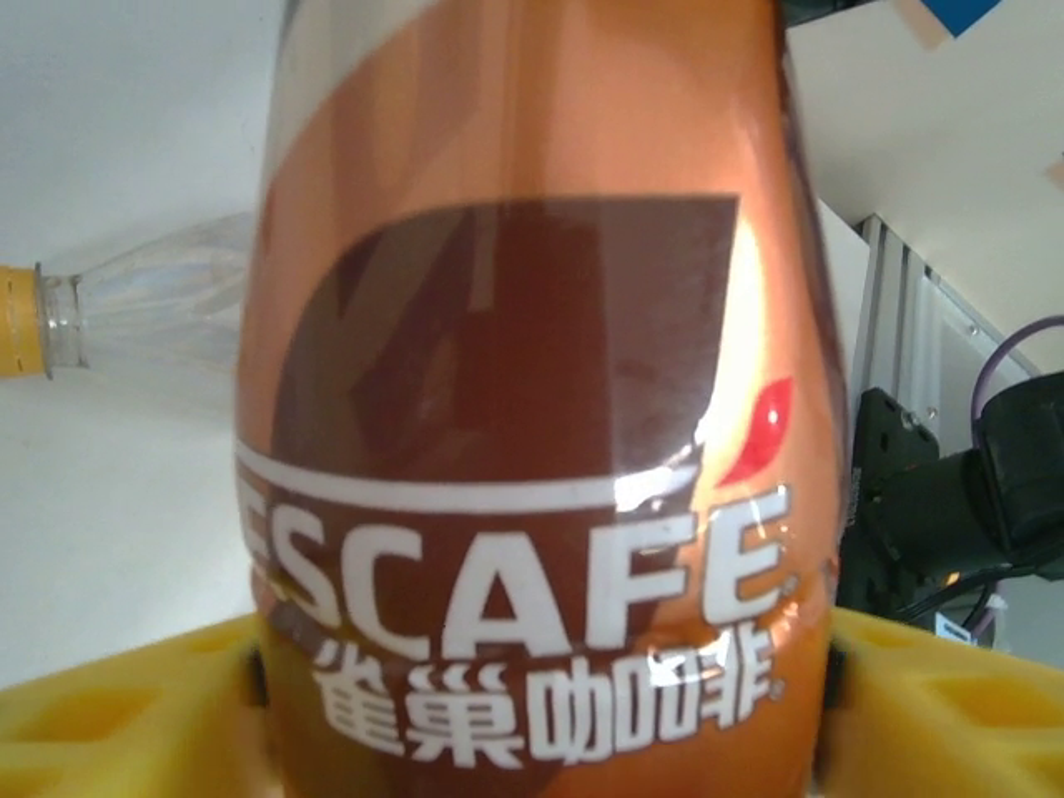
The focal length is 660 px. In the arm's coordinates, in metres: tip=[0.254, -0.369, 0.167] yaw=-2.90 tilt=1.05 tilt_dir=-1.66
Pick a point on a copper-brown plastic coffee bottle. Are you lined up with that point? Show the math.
Copper-brown plastic coffee bottle: pixel (516, 416)
Spot straight below the gripper: (543, 641)
Gap right in the picture ≈ -0.026 m
Gap up in the picture ≈ 0.011 m
Picture right, in the arm's axes = (cos(yaw), sin(yaw)) = (cos(-2.90), sin(-2.90)) = (-0.971, -0.239)
Picture up, in the arm's axes = (-sin(yaw), cos(yaw)) = (0.239, -0.971)
Move = gap right × picture right + gap up × picture up = -0.026 × (-0.971, -0.239) + 0.011 × (0.239, -0.971) = (0.028, -0.004) m
New position = tip + move = (0.254, -0.369) + (0.028, -0.004) = (0.282, -0.373) m
Length of the move = √(0.028² + (-0.004)²) = 0.028 m
Lined up (within 0.02 m)? 0.028 ≥ 0.02, so no
